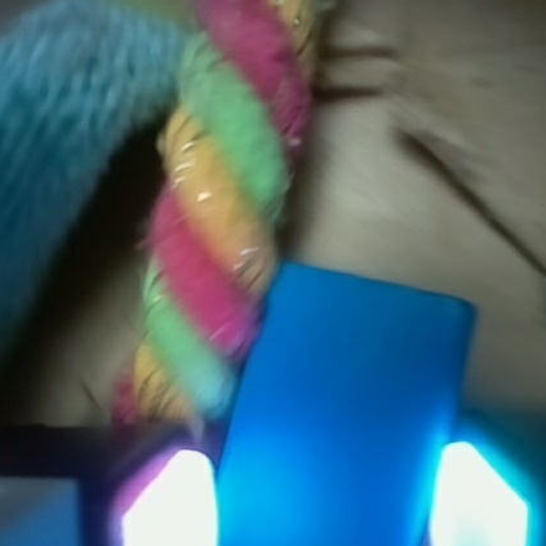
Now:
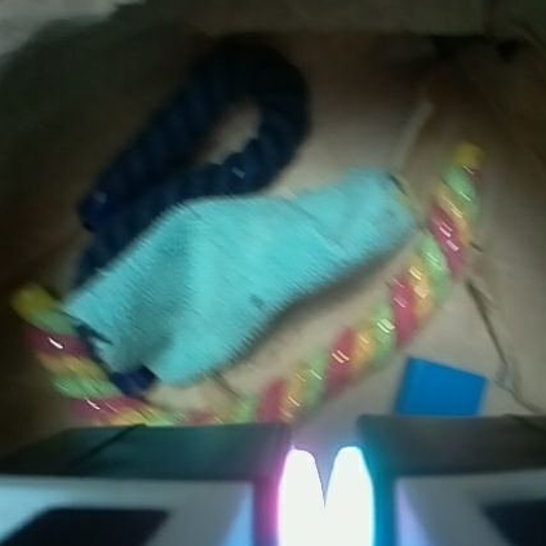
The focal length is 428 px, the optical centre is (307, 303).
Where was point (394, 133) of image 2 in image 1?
out of view
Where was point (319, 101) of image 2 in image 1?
out of view
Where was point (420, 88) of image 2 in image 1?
out of view
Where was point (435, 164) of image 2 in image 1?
out of view
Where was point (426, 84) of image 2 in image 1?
out of view
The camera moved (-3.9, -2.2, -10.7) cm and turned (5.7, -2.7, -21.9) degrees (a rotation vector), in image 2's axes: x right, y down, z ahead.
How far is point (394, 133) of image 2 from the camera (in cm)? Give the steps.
In image 1: out of view, so can't triangulate
Depth ≈ 18.3 cm
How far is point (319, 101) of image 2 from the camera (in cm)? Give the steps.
In image 1: out of view, so can't triangulate
Depth ≈ 18.5 cm
